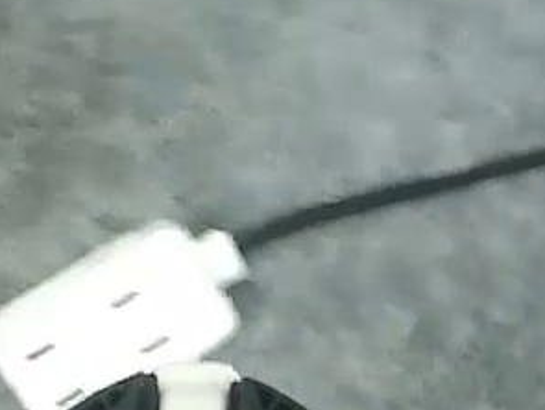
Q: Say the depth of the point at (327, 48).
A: The point at (327, 48) sits about 19.3 centimeters away.
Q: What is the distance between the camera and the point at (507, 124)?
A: About 20.2 centimeters from the camera.
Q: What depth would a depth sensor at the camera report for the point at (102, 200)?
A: 18.9 centimeters from the camera.
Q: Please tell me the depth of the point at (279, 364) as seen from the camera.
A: Its depth is about 20.1 centimeters.
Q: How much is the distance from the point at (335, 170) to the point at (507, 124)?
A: My estimate is 4.3 centimeters.
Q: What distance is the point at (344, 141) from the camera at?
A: Roughly 19.7 centimeters.
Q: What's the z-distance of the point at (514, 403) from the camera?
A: The point at (514, 403) sits about 21.2 centimeters away.
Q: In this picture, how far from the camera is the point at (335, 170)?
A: The depth is 19.7 centimeters.
